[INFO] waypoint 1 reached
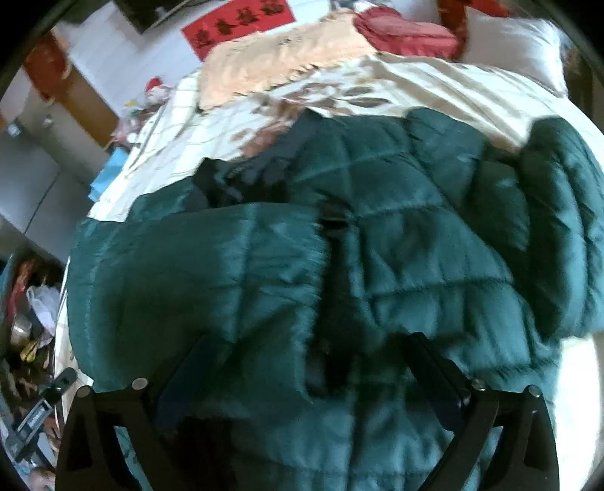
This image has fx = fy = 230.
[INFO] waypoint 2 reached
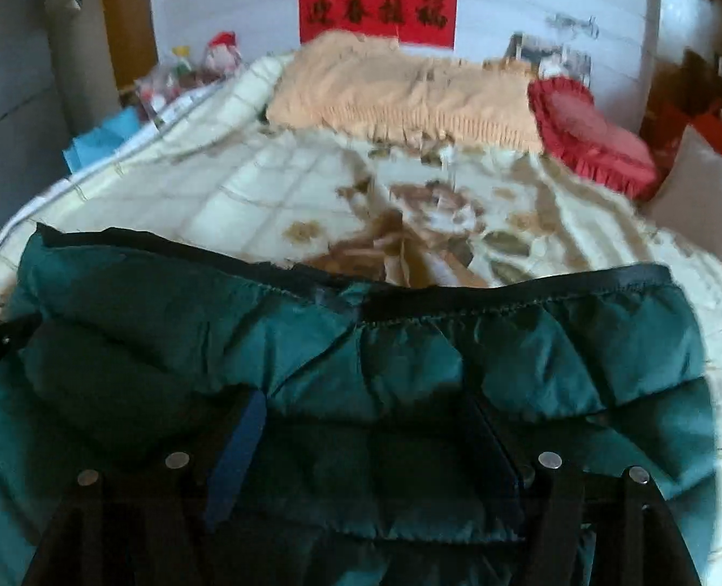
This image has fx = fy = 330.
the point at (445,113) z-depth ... 63.2 cm.
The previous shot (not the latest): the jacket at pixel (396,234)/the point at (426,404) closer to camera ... The point at (426,404).
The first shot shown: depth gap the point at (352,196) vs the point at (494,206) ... 5.9 cm.
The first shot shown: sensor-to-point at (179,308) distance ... 11.8 cm.
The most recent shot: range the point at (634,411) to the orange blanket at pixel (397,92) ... 75.5 cm.
